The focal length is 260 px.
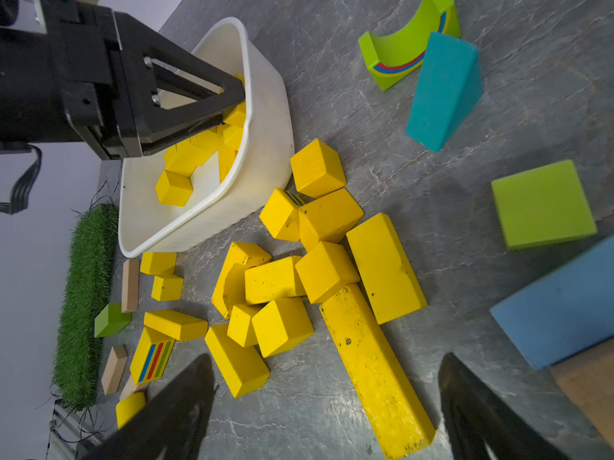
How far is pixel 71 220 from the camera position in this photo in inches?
25.61

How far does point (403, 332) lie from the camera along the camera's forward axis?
0.535ft

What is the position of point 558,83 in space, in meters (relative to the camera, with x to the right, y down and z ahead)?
(0.136, -0.074, 0.129)

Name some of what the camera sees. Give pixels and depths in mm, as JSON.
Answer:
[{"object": "pale blue block", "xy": [590, 299], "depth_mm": 102}, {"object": "long yellow bar", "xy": [375, 382], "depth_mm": 156}]

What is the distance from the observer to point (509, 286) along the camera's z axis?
132mm

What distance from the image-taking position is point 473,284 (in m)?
0.142

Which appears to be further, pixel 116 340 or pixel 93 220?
pixel 93 220

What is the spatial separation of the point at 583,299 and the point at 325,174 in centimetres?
14.8

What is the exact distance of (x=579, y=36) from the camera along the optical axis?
125mm

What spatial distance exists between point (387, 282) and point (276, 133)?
143mm

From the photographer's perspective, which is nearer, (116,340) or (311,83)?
(311,83)

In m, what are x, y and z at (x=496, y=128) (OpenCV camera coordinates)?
(0.112, -0.056, 0.145)

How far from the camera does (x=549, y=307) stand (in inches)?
4.34

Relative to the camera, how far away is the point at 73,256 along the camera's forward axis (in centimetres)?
59.1

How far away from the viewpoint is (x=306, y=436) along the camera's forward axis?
0.199 meters

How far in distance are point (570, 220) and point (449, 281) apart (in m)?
0.064

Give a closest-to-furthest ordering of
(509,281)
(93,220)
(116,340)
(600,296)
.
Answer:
1. (600,296)
2. (509,281)
3. (116,340)
4. (93,220)

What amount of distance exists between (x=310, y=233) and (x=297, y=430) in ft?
0.473
